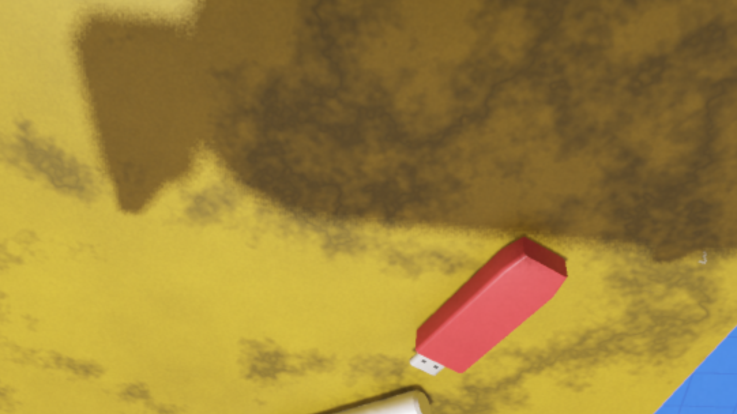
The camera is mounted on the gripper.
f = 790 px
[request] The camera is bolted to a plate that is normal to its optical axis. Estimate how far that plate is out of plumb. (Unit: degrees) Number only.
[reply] 51
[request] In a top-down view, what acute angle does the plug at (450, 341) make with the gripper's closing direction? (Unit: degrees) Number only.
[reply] 62
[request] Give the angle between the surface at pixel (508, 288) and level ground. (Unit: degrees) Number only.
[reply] 0
